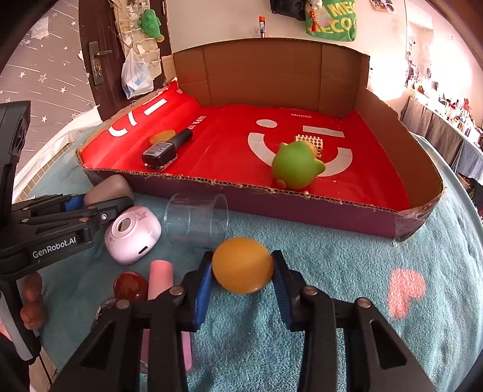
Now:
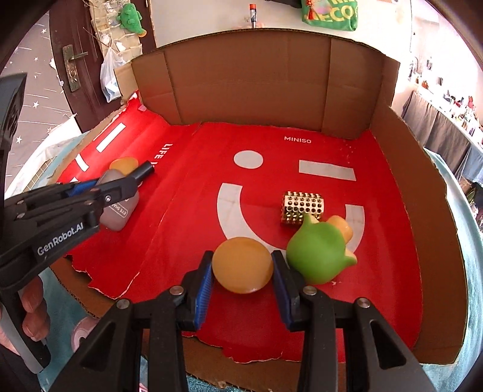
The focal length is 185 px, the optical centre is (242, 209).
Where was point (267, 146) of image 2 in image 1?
[278, 118]
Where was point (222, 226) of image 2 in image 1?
[253, 150]
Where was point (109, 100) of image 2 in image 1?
[128, 97]
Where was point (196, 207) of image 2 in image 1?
[232, 143]
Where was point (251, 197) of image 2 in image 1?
[271, 139]
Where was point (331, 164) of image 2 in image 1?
[326, 128]
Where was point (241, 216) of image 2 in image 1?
[265, 147]
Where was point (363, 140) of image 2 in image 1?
[350, 116]
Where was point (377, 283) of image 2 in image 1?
[368, 185]
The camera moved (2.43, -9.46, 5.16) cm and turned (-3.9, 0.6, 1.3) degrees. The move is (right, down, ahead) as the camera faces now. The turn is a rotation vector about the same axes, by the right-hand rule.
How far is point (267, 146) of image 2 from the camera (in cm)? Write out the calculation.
In image 1: (278, 118)
Lens distortion: too large to triangulate
Depth by eye ≈ 21.2 cm
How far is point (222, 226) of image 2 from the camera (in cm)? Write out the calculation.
In image 1: (253, 150)
Lens distortion: small
Corrected for the turn = (253, 150) rotated by (3.9, -0.6, -1.3) degrees = (250, 136)
Disparity in y = 136 - 226 = -90 px
Pixels from centre = 136 - 209 = -73 px
Depth = (focal length * move down - pixels from centre * move ahead) / disparity = (185 * (-9.46) - (-73) * 5.16) / (-90) = (-1750.1 - (-376.68)) / (-90) = -1373.42 / (-90) = 15.3 cm
